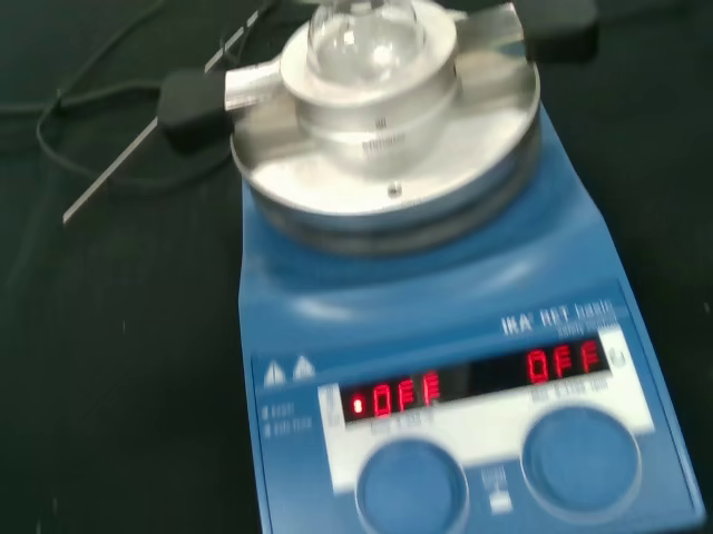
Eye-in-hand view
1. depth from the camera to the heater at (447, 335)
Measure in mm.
277 mm
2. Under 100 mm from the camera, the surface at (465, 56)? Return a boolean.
false
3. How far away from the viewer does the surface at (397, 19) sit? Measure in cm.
28 cm
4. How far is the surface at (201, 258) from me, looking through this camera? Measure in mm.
402 mm
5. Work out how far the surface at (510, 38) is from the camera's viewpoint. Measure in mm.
284 mm
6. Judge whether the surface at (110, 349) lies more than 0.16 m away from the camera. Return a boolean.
true
